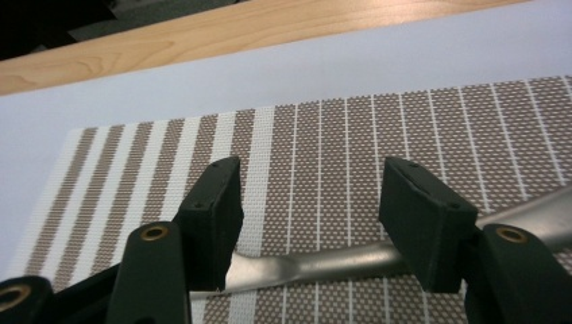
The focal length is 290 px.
How far does the camera sit from point (321,276)? In cm, please. No need to be exact. Number only. 11
How far does the camera sit from the metal utensil at (324,259)? In cm, please. No need to be exact. Number only. 12
How far does the camera sit from point (382,83)? In cm, please. No need to be exact. Number only. 15
How far does the camera sit from point (294,161)? In cm, please. No need to be exact. Number only. 14
